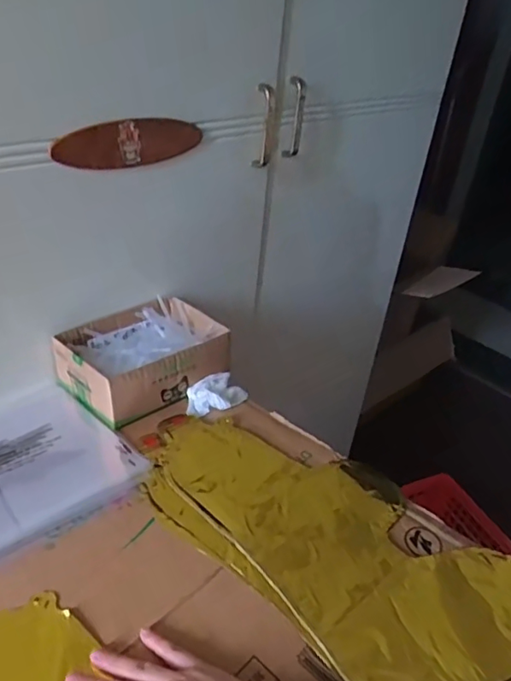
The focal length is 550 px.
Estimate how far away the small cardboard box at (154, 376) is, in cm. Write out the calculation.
Edges: (64, 389), (227, 329)
Actual size ≈ 22.0 cm
Size in the image = √((227 - 64)² + (389 - 329)²) = 174 px
Depth = focal length × actual size / size in the image = 550 × 22.0 / 174 = 69.5 cm
